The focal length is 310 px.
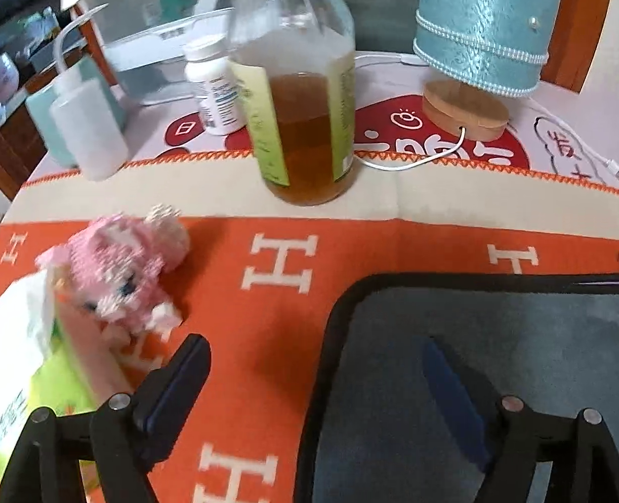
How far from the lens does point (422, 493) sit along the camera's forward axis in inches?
4.53

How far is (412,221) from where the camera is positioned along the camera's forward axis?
0.220 meters

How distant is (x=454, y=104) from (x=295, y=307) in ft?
0.845

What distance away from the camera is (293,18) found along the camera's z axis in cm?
12.6

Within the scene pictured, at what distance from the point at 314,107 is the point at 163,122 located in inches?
10.25

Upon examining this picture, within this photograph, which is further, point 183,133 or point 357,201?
point 183,133

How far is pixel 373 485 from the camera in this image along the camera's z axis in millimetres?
121

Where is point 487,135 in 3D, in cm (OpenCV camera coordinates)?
(17.9, -11.8, 26.3)

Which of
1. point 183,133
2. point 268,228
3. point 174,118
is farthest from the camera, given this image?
point 174,118

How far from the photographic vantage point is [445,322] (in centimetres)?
16.8

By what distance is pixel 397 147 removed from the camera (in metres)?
0.268

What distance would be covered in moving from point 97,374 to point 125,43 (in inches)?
13.95

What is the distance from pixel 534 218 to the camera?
21.3cm

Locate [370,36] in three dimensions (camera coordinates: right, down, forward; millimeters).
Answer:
(95, -341, 403)

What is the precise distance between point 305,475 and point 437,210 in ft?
0.660

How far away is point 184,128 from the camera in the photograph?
0.314 m

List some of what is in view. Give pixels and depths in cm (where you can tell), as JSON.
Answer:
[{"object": "white pill bottle", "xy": [214, 85], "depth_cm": 24.7}, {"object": "grey towel", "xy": [507, 369], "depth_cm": 14.7}, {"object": "blue lamp", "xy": [487, 4]}, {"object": "pink toy", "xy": [123, 262], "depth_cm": 14.9}]

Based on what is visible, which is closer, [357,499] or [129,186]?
[357,499]
